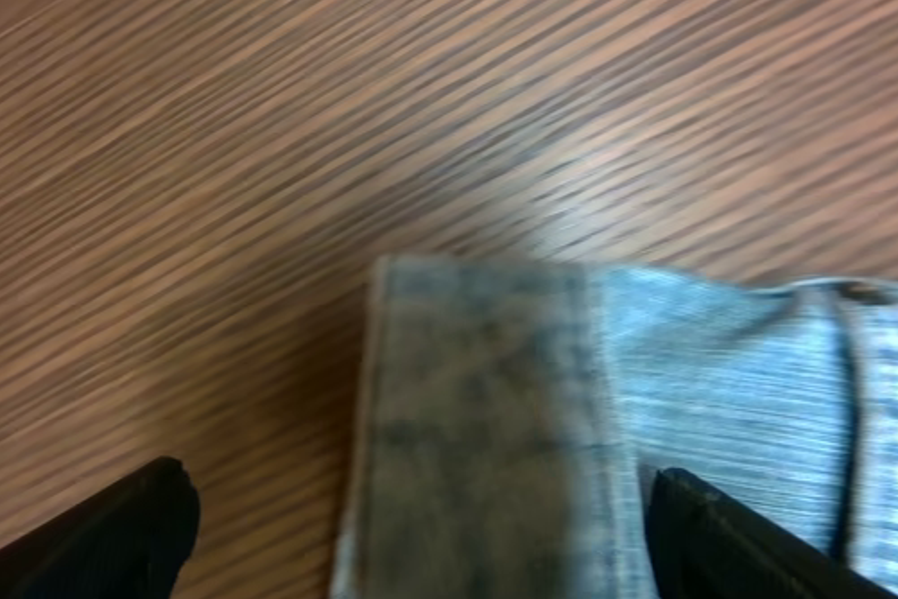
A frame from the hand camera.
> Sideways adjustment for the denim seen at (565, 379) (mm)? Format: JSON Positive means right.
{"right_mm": 32}
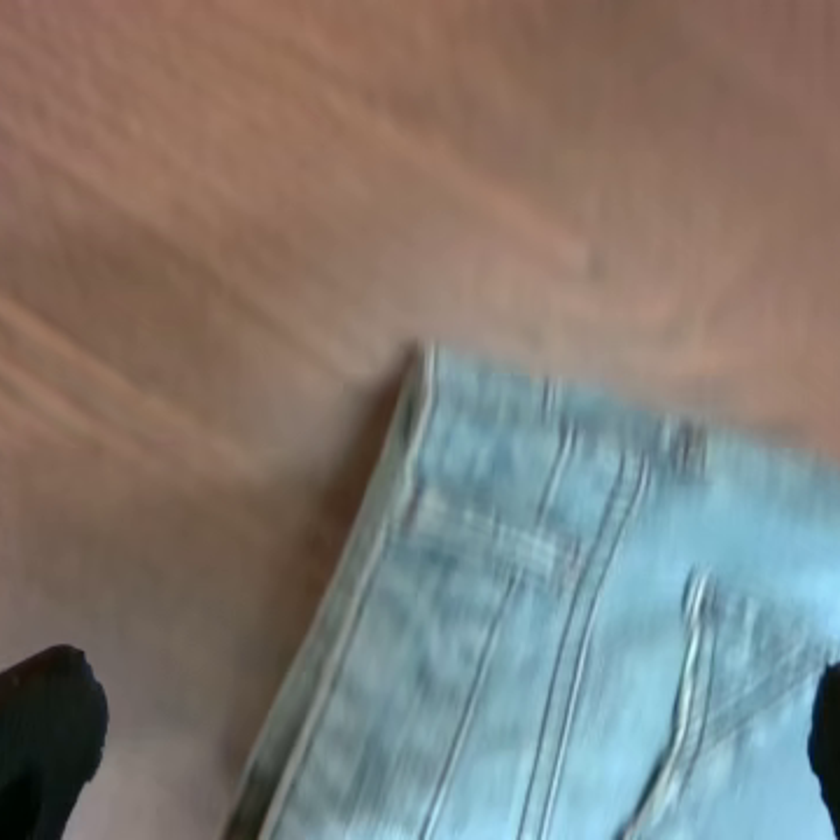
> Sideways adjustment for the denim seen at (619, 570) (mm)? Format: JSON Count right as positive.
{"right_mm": 55}
